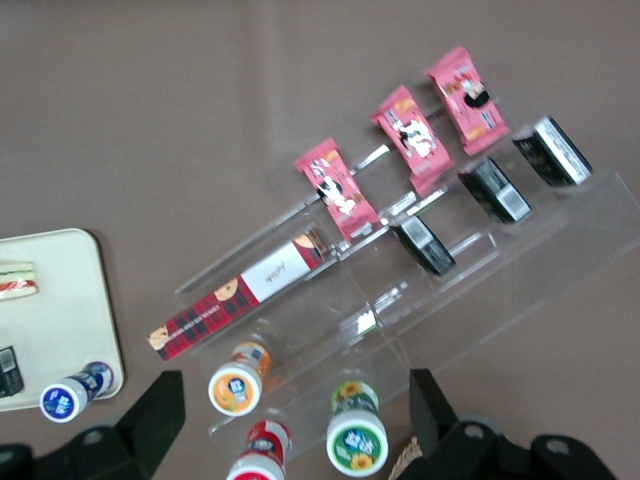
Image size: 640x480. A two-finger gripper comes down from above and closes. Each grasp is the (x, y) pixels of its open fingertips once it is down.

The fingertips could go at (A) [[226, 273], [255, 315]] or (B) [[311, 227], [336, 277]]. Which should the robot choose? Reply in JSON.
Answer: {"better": "A", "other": "off_balance"}

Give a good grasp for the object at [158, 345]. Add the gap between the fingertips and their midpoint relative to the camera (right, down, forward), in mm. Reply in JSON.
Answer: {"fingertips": [[227, 273], [255, 315]], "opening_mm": 64, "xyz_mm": [-105, 68, 487]}

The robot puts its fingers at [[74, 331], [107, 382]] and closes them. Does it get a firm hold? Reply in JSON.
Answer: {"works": false, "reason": "misses"}

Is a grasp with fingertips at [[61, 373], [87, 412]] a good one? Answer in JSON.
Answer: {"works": true}

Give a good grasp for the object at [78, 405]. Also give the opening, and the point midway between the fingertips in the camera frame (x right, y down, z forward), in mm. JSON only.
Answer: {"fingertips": [[60, 371], [91, 413]], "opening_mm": 75, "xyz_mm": [-354, 216, 543]}

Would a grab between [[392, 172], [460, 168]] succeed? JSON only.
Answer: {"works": false, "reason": "blocked"}

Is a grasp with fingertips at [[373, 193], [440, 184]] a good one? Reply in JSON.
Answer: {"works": false, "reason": "slips"}

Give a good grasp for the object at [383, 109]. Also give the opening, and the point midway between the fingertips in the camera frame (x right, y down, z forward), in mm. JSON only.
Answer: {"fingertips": [[383, 157], [435, 121]], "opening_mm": 80, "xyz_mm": [110, -131, 499]}

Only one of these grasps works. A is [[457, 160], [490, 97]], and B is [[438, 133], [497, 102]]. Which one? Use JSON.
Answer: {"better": "B", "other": "blocked"}

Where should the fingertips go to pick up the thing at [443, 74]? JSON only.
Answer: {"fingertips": [[431, 122], [497, 101]]}

